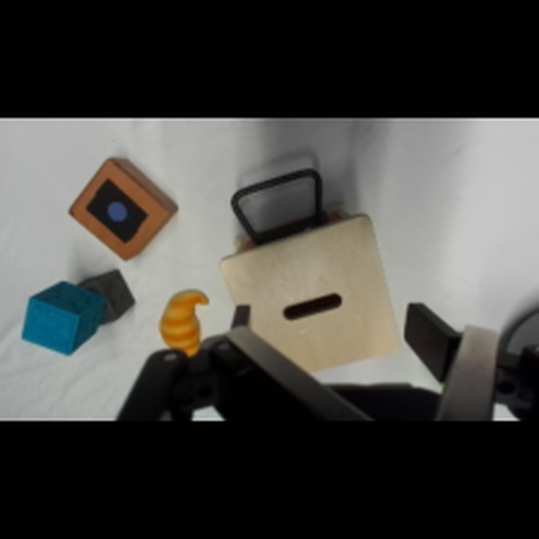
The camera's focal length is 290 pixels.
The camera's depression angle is 72 deg.
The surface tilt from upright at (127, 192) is 89 deg.
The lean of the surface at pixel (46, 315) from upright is 89 deg.
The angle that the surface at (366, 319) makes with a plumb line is 89 deg.
